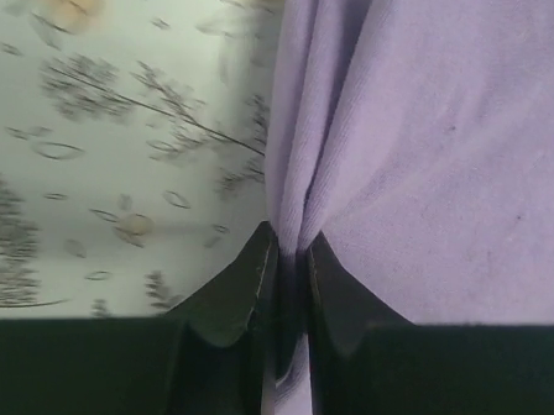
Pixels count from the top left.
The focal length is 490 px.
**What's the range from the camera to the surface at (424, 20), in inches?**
approximately 5.1 inches

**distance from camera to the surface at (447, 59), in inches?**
approximately 5.4 inches

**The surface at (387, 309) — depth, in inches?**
approximately 3.4 inches

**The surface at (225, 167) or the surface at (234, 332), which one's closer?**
the surface at (234, 332)

